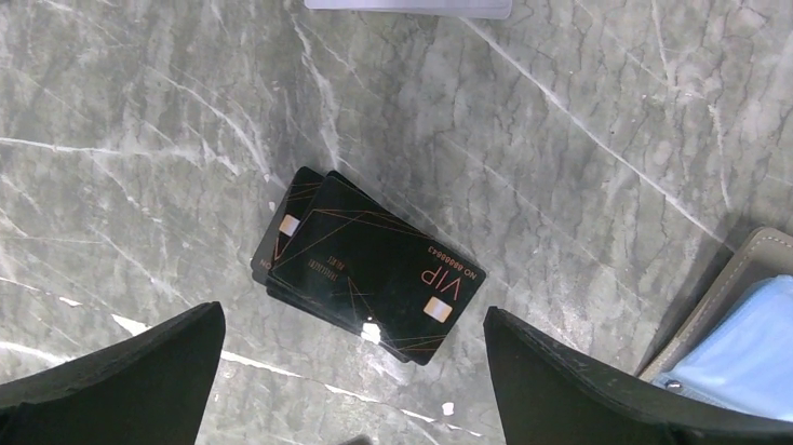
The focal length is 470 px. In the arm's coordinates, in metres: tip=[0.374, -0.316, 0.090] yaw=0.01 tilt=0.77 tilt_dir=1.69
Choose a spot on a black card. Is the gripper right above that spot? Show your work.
Black card: pixel (390, 281)
Going straight down, the gripper lands at: (374, 282)
Gap right in the picture ~ 0.008 m
Gap up in the picture ~ 0.001 m
Picture right, in the arm's axes = (cos(yaw), sin(yaw)) = (cos(0.01), sin(0.01)) = (1.000, 0.010)
Picture up, in the arm's axes = (-sin(yaw), cos(yaw)) = (-0.010, 1.000)
Move = gap right * picture right + gap up * picture up = 0.008 * (1.000, 0.010) + 0.001 * (-0.010, 1.000) = (0.008, 0.001) m
Goal = tip + move = (0.374, -0.316) + (0.008, 0.001) = (0.382, -0.315) m
Distance to move = sqrt(0.008**2 + 0.001**2) = 0.008 m
Lined up (within 0.02 m)? 0.008 < 0.02, so yes
